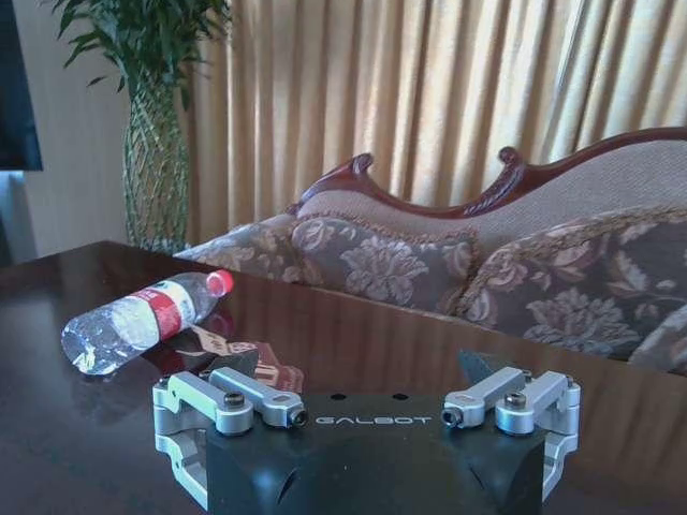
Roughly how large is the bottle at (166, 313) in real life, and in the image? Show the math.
Real size: about 20.1 cm
Endpoints: (67, 356), (232, 285)
Size in pixels = sqrt((232 - 67)^2 + (356 - 285)^2) = 180 px
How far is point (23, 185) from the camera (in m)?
2.246
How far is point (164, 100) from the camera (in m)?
1.942
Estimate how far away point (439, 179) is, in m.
2.189
